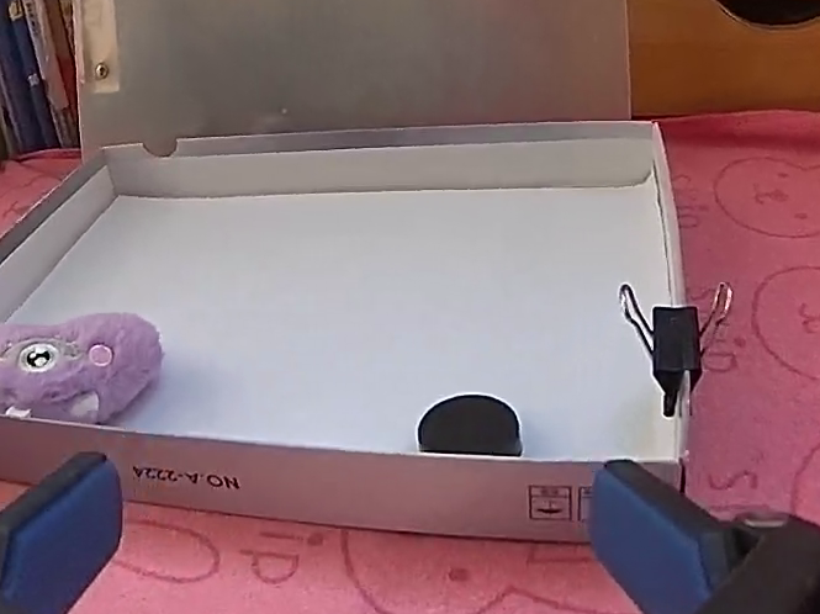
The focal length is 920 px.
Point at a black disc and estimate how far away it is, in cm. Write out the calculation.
Location: (471, 427)
Endpoints: (418, 425), (519, 425)
Apparent size = 519 - 418 = 101 px
Actual size: about 3.3 cm
Depth = focal length * actual size / apparent size = 920 * 3.3 / 101 = 30.1 cm
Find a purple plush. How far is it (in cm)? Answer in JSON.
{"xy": [62, 371], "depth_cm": 31.0}
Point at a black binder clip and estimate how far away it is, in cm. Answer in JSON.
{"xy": [678, 334], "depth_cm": 28.0}
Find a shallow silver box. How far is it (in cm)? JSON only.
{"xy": [327, 488], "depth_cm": 26.8}
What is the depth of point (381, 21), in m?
0.48
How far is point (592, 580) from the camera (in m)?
0.25
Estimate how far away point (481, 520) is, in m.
0.26
